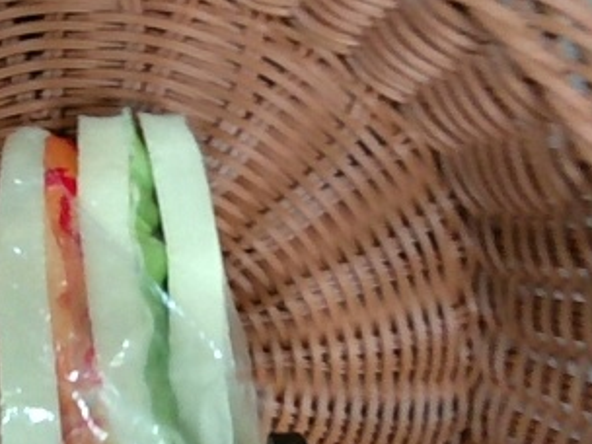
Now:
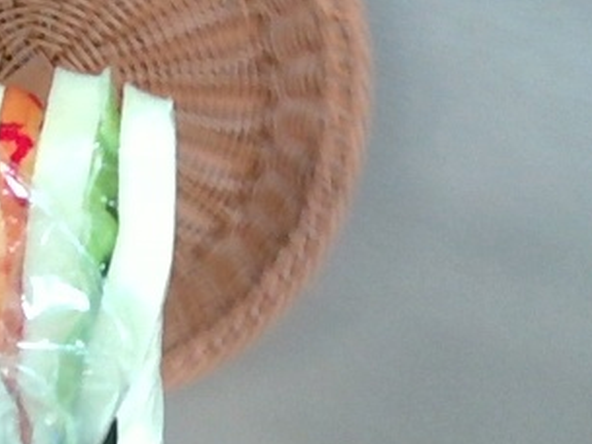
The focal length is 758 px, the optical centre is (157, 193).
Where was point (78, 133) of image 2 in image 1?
moved
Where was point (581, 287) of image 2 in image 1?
out of view
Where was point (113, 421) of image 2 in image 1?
moved
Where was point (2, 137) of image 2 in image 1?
moved
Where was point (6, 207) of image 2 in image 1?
moved
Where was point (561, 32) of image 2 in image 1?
out of view
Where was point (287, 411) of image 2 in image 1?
out of view
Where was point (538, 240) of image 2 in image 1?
out of view
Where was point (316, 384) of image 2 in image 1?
out of view
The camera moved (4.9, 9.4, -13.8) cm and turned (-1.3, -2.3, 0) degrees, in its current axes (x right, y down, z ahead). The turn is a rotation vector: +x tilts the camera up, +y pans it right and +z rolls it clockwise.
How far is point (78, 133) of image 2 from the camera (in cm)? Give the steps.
Match in image 1: it moved, so can't triangulate
Depth by eye ≈ 15.1 cm
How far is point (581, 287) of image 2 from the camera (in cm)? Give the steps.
Match in image 1: out of view, so can't triangulate
Depth by eye ≈ 37.2 cm
